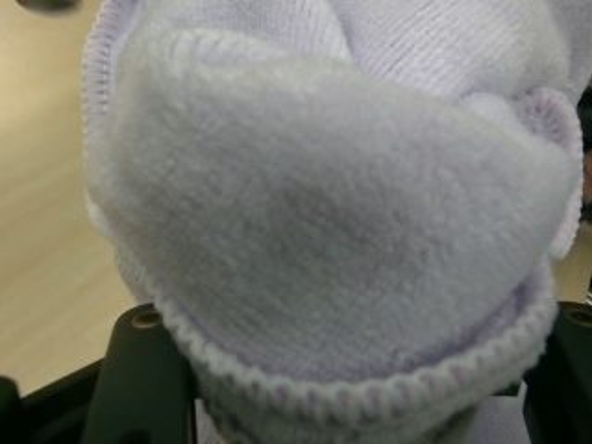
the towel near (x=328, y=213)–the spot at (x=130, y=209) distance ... 0.032 m.
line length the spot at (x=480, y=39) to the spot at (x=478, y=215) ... 0.033 m.
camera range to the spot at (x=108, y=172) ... 0.065 m.
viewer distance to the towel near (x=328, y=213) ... 0.055 m.
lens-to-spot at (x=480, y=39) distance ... 0.068 m.
